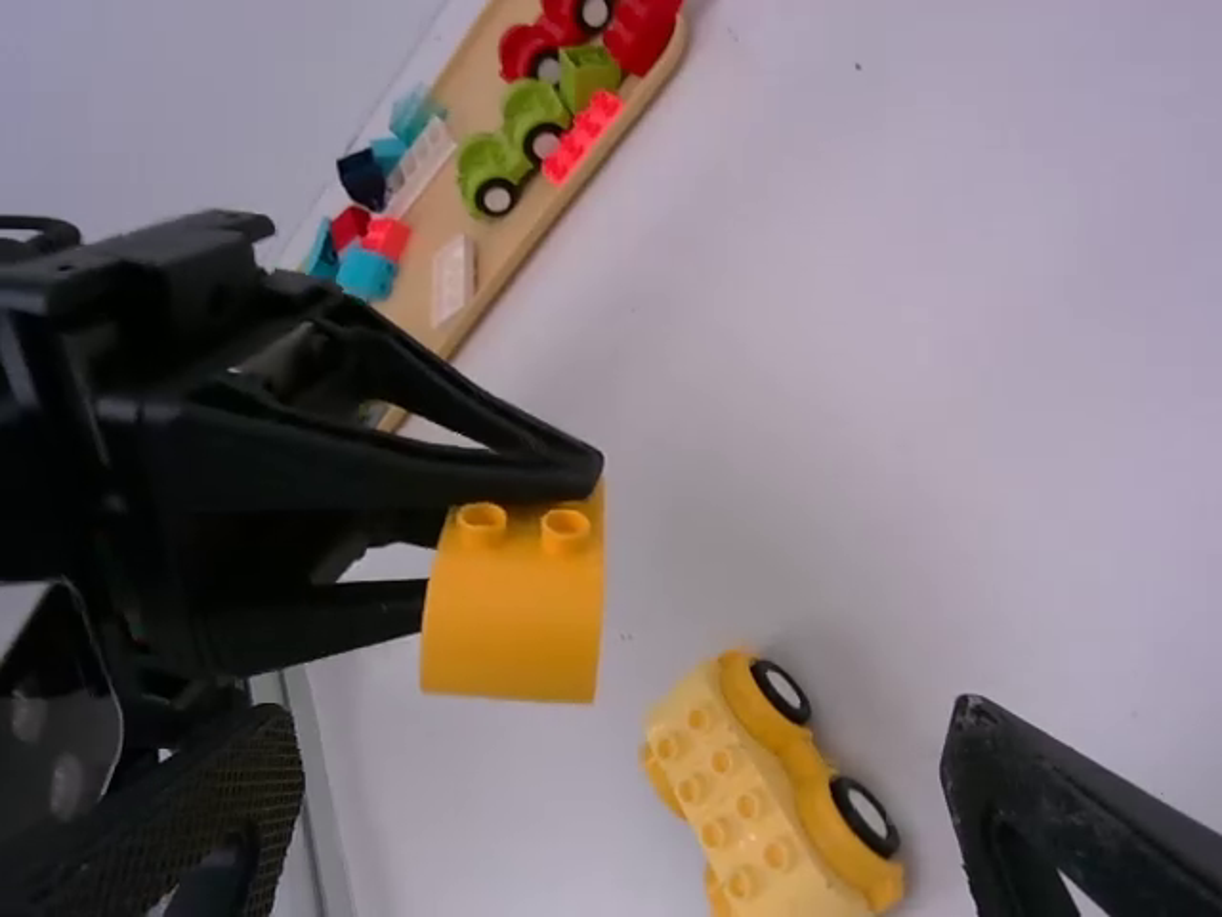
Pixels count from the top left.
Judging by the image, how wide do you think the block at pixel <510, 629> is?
3.1 centimeters
